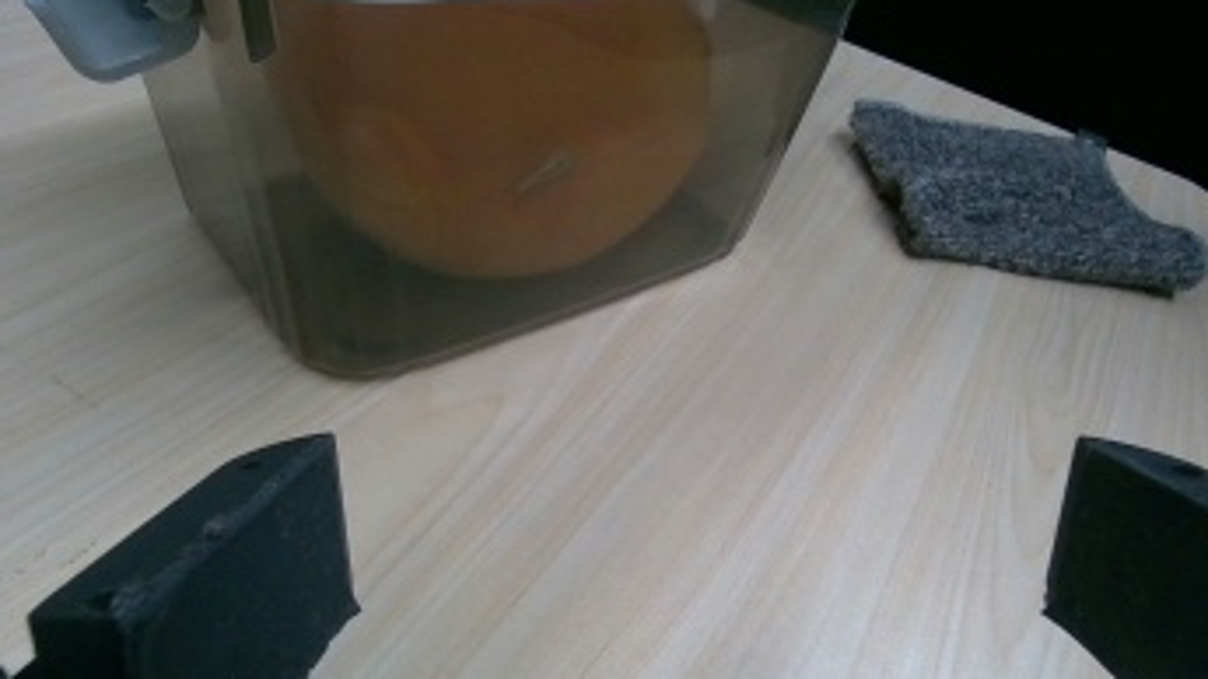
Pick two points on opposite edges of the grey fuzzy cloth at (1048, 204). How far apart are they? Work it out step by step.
Actual size ≈ 16.7 cm
Edges: (873, 174), (1180, 228)
Size in pixels = sqrt((1180 - 873)^2 + (228 - 174)^2) = 312 px
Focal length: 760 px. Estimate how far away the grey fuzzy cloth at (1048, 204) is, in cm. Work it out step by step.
Depth = focal length * actual size / size in pixels = 760 * 16.7 / 312 = 40.7 cm
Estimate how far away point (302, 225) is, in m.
0.189
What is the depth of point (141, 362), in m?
0.226
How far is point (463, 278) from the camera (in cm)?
22.8
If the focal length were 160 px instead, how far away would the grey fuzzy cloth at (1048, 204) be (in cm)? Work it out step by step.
Depth = focal length * actual size / size in pixels = 160 * 16.7 / 312 = 8.6 cm
